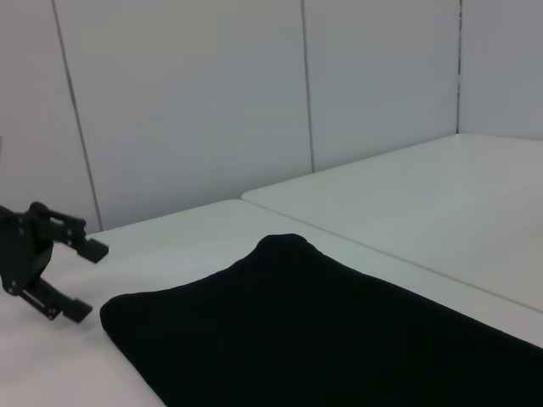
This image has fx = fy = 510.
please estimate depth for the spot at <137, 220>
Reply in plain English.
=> Relative to the camera, the spot at <137, 220> sits at a depth of 0.845 m.
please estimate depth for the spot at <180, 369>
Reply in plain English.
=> Relative to the camera, the spot at <180, 369> sits at a depth of 0.405 m.
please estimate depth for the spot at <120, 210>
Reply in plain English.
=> Relative to the camera, the spot at <120, 210> sits at a depth of 0.827 m.
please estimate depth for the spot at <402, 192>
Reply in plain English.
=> Relative to the camera, the spot at <402, 192> sits at a depth of 0.798 m.
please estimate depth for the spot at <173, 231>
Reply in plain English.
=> Relative to the camera, the spot at <173, 231> sits at a depth of 0.728 m.
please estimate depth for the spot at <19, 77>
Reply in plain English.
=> Relative to the camera, the spot at <19, 77> sits at a depth of 0.714 m.
